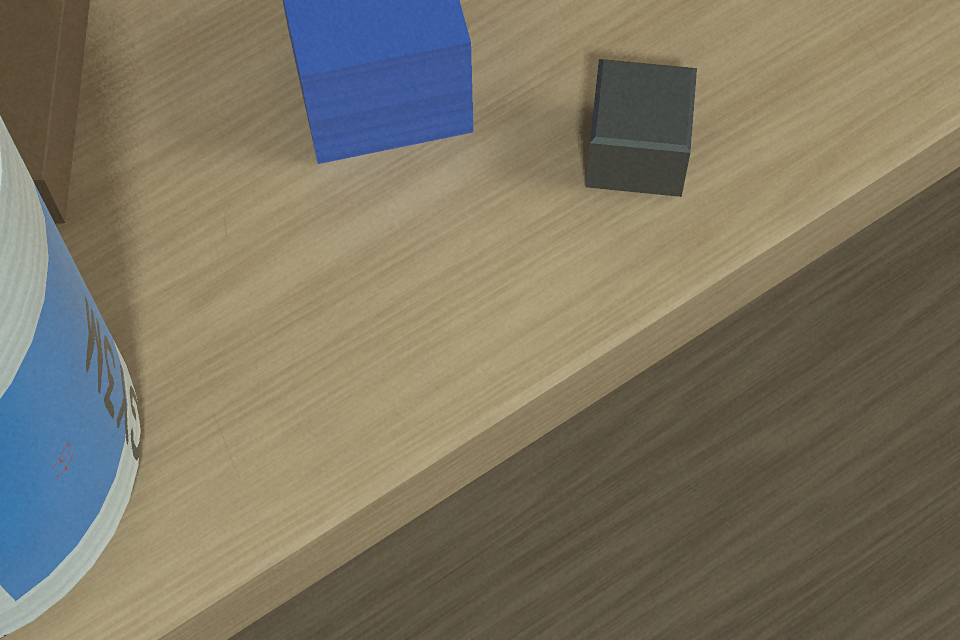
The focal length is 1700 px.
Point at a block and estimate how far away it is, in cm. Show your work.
Location: (641, 127)
Edges: (635, 191), (648, 64)
Span in the image = √((648 − 635)² + (191 − 64)²) = 128 px
Actual span ≈ 2.8 cm
Depth = focal length × actual span ÷ span in the image = 1700 × 2.8 ÷ 128 = 37.2 cm
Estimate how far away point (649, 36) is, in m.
0.392
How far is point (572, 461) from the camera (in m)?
1.306
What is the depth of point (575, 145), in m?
0.380
